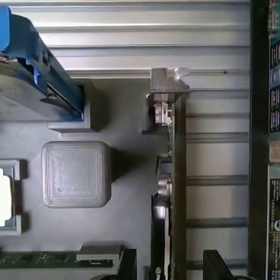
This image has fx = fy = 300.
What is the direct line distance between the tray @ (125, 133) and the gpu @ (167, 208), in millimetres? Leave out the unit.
97
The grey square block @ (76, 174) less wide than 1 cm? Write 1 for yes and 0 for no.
0
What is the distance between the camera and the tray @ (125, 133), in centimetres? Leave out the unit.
26.7
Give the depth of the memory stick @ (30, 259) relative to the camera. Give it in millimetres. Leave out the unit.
253
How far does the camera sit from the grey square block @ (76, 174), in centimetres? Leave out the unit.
12.7
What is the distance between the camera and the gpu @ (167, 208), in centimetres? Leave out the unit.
19.5
